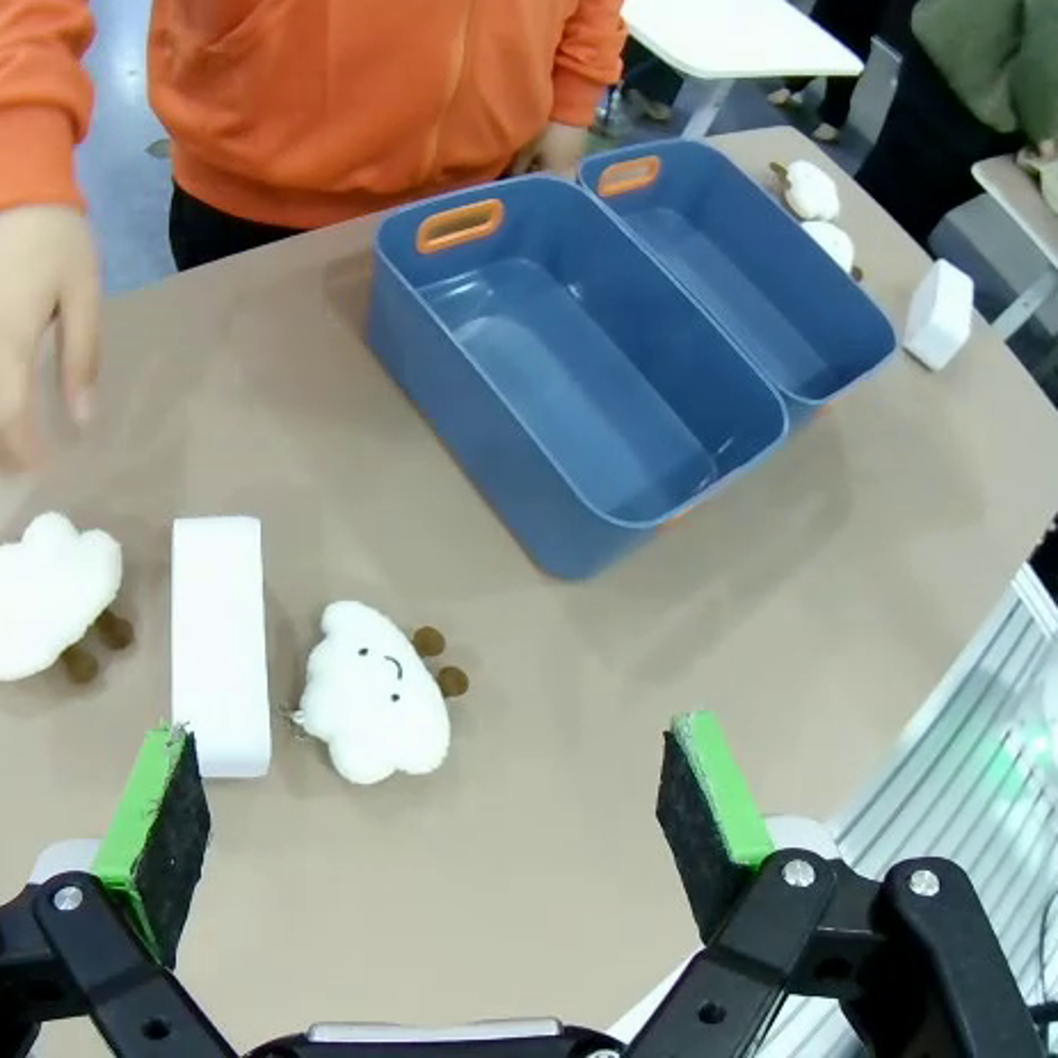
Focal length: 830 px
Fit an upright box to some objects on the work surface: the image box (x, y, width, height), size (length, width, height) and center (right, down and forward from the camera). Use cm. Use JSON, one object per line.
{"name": "blue plastic bin", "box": [368, 176, 418, 402], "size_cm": [28.5, 21.3, 9.5], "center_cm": [2.3, -12.1, 58.7]}

